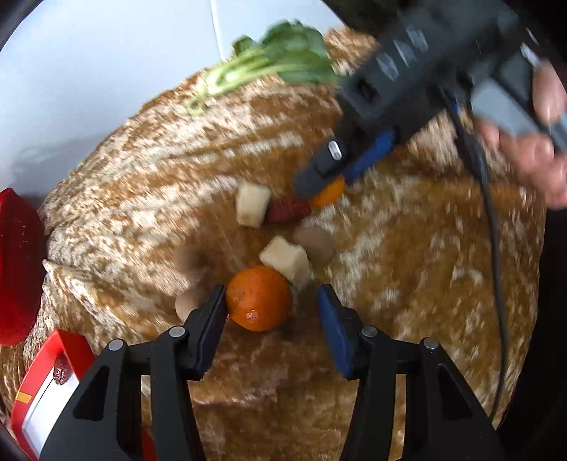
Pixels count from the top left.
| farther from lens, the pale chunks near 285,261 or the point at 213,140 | The point at 213,140 |
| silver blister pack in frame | Nope |
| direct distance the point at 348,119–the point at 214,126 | 15.7 centimeters |
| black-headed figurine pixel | Not found |
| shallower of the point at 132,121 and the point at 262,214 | The point at 262,214 |
